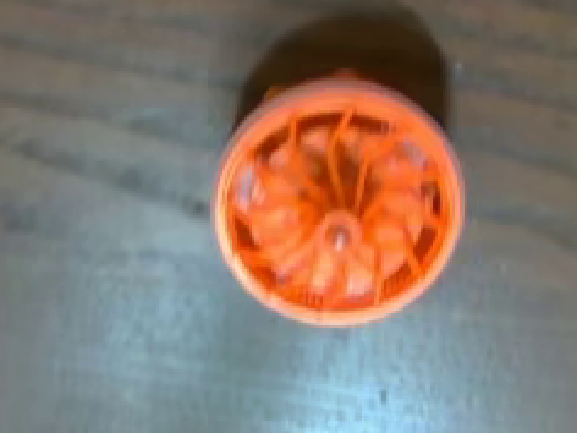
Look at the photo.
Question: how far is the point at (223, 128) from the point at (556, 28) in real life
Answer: 7.4 centimeters

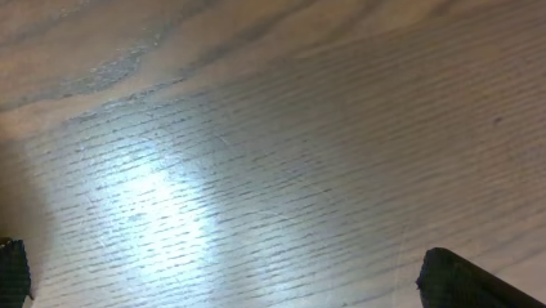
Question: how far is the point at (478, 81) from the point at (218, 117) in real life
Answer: 13.5 centimeters

